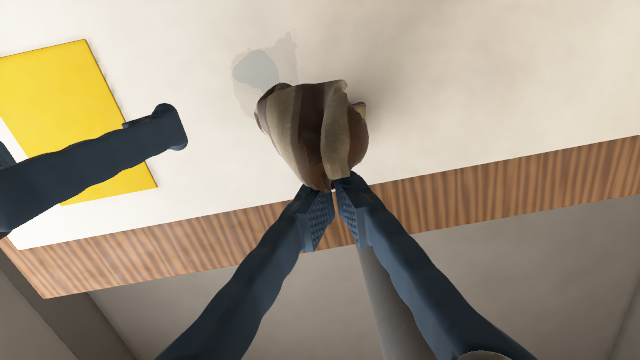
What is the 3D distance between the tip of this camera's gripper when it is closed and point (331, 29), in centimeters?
26.3

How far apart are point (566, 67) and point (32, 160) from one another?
550 millimetres

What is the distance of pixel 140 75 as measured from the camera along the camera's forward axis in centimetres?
36.2

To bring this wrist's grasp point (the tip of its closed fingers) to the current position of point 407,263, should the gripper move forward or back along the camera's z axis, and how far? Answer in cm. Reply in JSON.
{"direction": "back", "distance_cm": 7.9}

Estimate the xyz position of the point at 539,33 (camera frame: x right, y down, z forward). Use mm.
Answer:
(286, -191, 359)

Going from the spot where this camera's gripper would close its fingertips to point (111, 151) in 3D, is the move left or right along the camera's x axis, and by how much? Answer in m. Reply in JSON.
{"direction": "left", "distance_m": 0.126}

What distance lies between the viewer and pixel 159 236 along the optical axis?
476 millimetres

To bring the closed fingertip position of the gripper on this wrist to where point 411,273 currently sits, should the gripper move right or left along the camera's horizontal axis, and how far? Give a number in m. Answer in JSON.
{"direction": "right", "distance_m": 0.022}

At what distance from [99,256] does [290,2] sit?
0.52 metres

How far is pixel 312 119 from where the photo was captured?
18.4 centimetres

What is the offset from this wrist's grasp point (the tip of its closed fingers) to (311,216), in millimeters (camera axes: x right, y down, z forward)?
(-14, 10, -34)

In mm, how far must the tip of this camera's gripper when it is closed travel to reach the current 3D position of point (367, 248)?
686

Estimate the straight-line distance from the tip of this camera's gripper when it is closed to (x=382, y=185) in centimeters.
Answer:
29.0

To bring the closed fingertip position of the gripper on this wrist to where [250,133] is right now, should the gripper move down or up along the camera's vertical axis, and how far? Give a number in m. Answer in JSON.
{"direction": "up", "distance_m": 0.076}

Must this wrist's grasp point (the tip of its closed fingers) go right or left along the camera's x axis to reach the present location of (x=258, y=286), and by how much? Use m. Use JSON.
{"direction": "left", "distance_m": 0.033}

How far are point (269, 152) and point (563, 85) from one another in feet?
1.41

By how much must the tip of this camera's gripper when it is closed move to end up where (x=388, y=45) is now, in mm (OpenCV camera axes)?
(80, -184, 182)

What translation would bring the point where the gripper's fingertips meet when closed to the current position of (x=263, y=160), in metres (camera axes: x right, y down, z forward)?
(-0.095, -0.038, 0.241)

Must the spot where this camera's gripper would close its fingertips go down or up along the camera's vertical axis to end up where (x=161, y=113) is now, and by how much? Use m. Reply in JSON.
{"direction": "up", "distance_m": 0.055}

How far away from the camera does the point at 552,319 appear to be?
5.601ft
